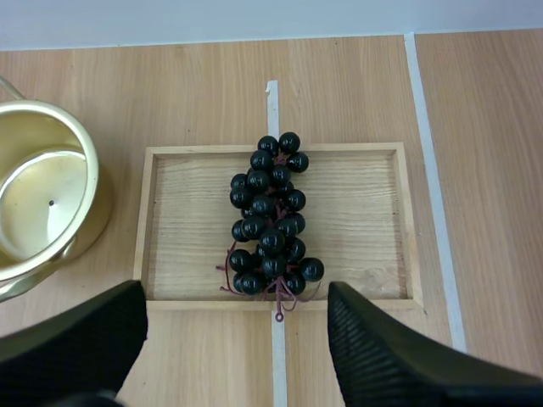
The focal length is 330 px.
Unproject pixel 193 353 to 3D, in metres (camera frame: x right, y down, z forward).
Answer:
(-0.076, 0.138, 0.307)

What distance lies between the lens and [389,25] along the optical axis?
378mm

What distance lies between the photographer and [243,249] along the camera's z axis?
0.957ft

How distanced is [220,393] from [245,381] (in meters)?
0.025

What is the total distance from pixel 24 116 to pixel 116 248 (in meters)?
0.150

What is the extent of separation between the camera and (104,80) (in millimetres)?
391

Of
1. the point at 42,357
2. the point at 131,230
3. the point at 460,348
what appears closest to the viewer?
the point at 42,357

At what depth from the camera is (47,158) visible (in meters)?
0.359

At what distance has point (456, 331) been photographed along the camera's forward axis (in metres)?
0.303

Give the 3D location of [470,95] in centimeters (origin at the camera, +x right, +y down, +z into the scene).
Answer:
(21.9, -12.4, 36.6)

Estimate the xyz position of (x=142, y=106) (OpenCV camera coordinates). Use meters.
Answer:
(-0.151, -0.115, 0.379)

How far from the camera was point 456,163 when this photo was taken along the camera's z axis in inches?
13.60

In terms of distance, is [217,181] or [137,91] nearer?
[217,181]

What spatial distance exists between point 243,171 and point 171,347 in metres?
0.184

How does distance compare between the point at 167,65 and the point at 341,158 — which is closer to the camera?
the point at 341,158

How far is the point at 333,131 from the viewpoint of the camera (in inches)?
14.22

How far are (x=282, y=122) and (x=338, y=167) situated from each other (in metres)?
0.081

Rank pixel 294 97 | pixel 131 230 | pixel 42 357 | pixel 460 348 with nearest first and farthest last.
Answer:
1. pixel 42 357
2. pixel 460 348
3. pixel 131 230
4. pixel 294 97

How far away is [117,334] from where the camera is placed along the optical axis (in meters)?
0.097

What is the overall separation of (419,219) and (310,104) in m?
0.170

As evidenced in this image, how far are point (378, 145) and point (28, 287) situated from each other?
0.323 metres

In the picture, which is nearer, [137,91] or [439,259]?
[439,259]

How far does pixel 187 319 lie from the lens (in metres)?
0.315
